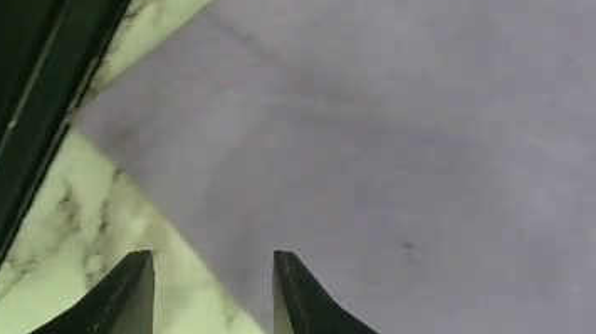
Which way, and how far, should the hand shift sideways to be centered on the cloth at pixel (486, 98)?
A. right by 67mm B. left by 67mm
A
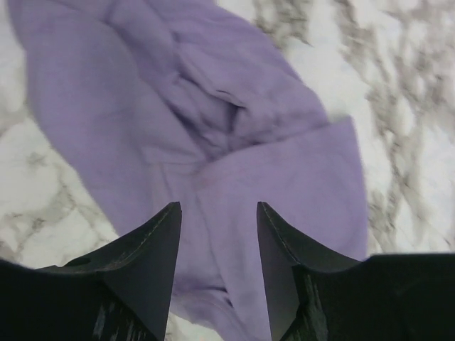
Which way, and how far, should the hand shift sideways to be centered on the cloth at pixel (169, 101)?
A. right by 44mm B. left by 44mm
B
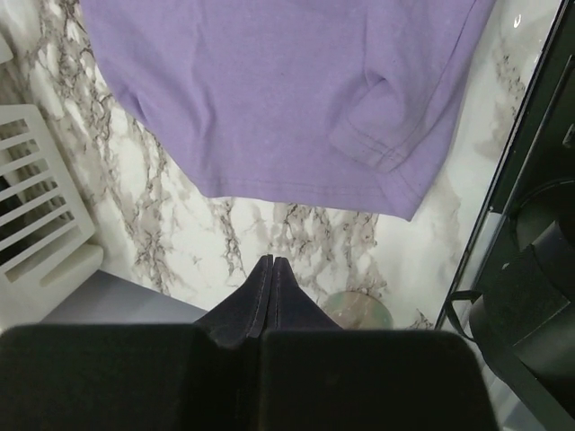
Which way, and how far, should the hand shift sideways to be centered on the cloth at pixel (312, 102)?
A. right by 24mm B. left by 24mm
A
